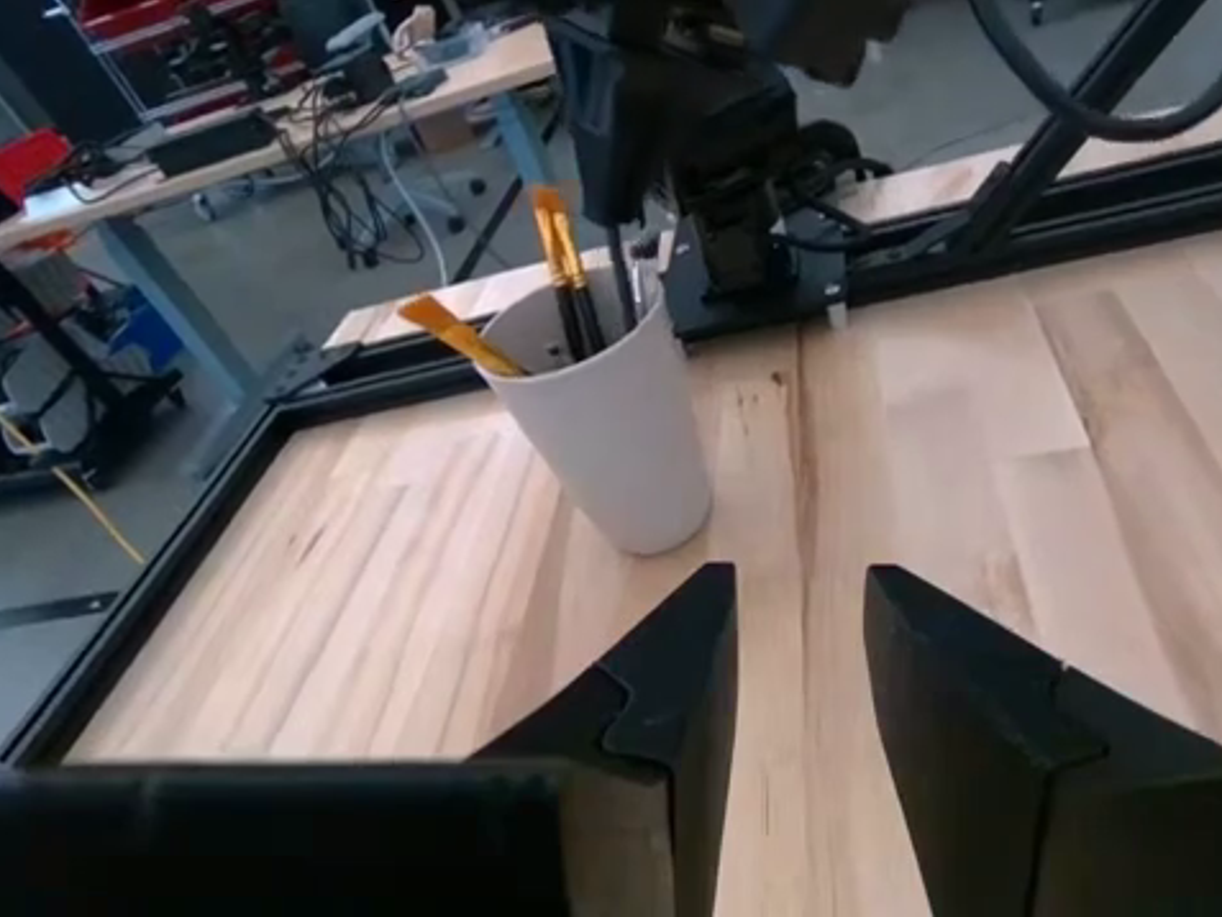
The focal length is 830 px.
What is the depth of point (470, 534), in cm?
46.5
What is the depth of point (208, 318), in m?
2.52
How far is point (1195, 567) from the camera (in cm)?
32.0
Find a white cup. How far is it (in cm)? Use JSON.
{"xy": [605, 408], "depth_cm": 34.2}
